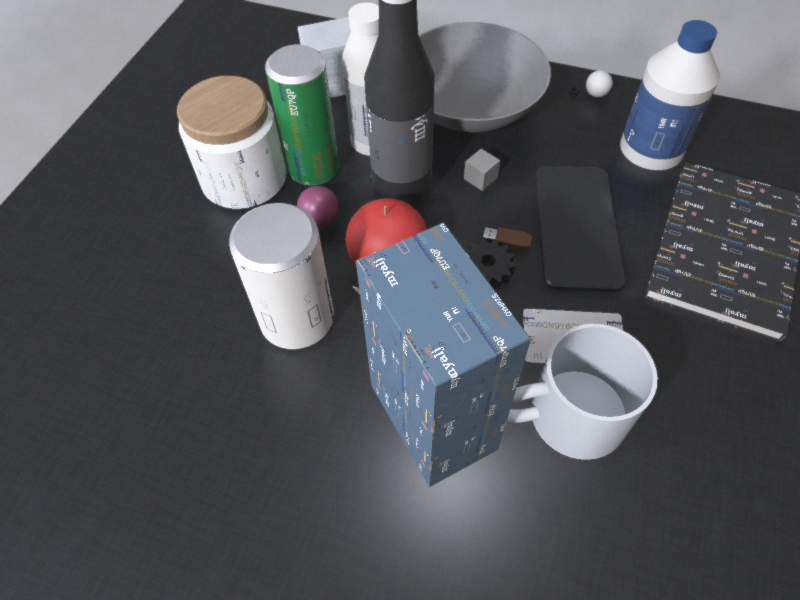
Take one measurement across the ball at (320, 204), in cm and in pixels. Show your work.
Real size ~ 3.8 cm
Edges: (306, 189), (333, 219)
Size in pixels = sqrt((333 - 306)**2 + (219 - 189)**2) = 40 px
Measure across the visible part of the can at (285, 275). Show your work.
Real size ~ 6.1 cm
Edges: (246, 288), (323, 263)
Size in pixels = sqrt((323 - 246)**2 + (288 - 263)**2) = 81 px
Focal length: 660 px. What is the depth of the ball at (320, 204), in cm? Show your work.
Distance from the camera = focal length * real size / size in pixels = 660 * 3.8 / 40 = 62.7 cm
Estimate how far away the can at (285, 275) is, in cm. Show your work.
Distance from the camera = focal length * real size / size in pixels = 660 * 6.1 / 81 = 49.7 cm
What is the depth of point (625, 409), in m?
0.53
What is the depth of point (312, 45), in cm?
69.9
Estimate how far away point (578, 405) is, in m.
0.53
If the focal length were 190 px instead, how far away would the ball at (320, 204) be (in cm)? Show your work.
Distance from the camera = focal length * real size / size in pixels = 190 * 3.8 / 40 = 18.1 cm
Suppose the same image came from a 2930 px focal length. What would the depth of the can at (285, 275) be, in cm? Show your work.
Distance from the camera = focal length * real size / size in pixels = 2930 * 6.1 / 81 = 220.7 cm
